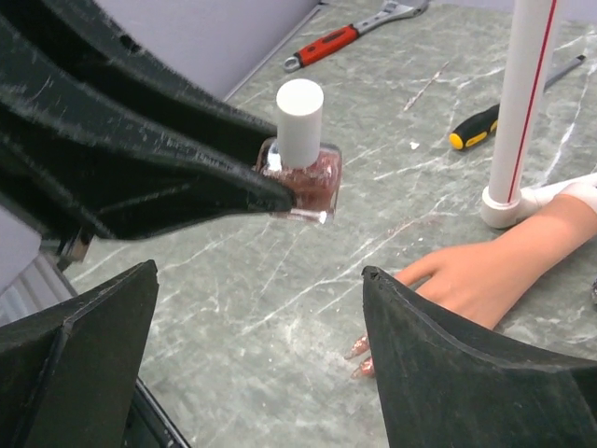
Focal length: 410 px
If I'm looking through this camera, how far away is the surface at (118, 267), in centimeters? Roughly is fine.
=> Estimated at 57 cm.
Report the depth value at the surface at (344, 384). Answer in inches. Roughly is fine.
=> 16 in.
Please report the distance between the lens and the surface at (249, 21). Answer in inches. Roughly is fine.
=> 28 in.
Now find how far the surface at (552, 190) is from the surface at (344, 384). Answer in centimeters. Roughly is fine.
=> They're about 28 cm apart.
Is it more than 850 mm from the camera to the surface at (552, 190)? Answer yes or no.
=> No
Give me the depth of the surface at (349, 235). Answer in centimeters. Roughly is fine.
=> Estimated at 48 cm.
